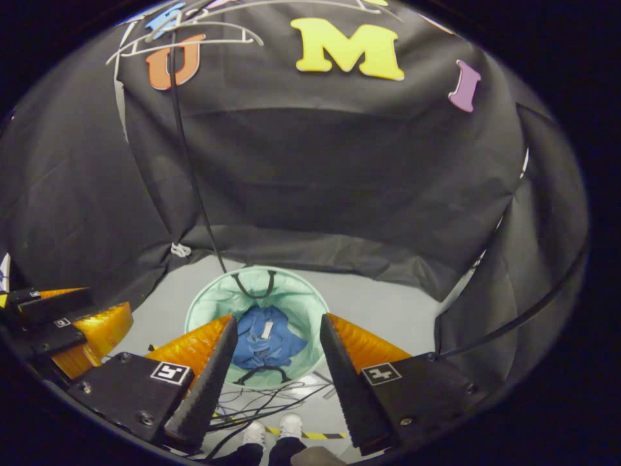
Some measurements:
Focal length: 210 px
Could you check which is nearer to the camera, pixel (x=257, y=280) or pixel (x=213, y=225)? -> Pixel (x=257, y=280).
Guess how far pixel (x=145, y=262) is from the lens. A rough figure will do. Write numbers in words. -> Ninety centimetres.
Please determine whether pixel (x=260, y=247) is closer to the camera than pixel (x=403, y=106). (yes/no) -> No.
